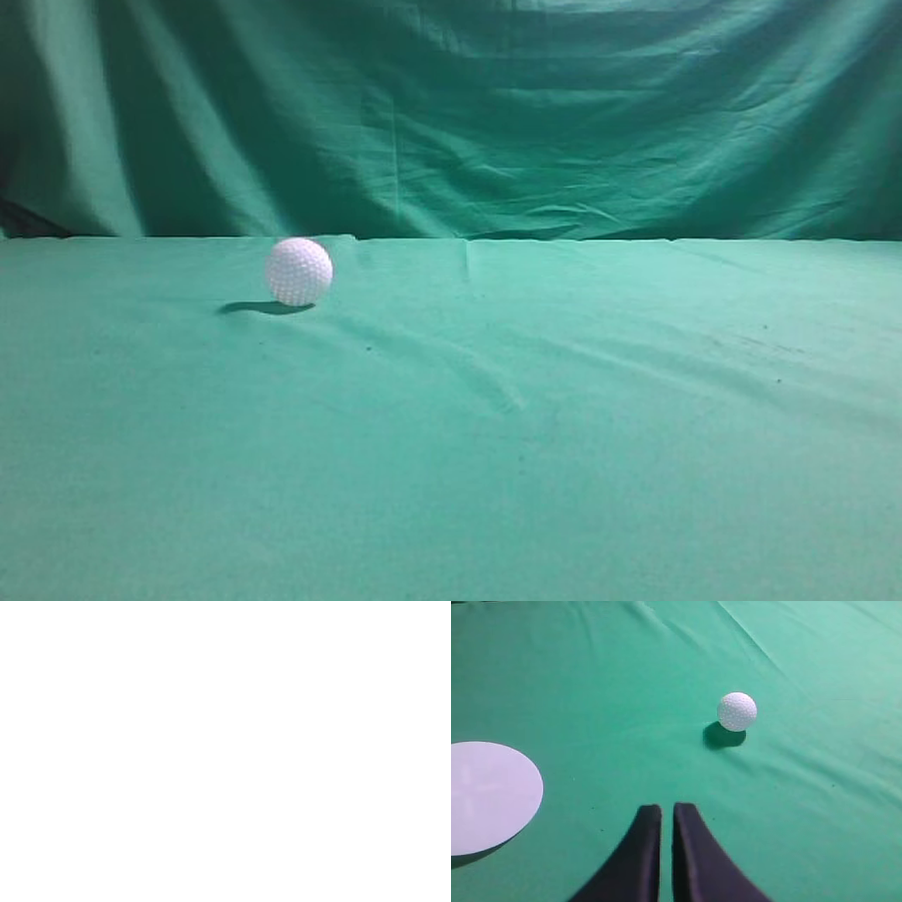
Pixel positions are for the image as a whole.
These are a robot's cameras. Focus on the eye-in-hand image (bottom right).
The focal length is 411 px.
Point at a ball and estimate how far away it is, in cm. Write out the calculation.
Position in the image: (737, 712)
Edge pixels: (717, 713), (757, 713)
Size in the image = 757 - 717 = 40 px
Physical size ≈ 3.9 cm
Depth = focal length * physical size / size in the image = 411 * 3.9 / 40 = 40.1 cm
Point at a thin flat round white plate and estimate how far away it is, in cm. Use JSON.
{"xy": [465, 797], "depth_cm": 33.6}
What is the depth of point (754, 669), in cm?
52.0
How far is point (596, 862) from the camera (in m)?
0.30
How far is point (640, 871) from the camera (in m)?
0.08
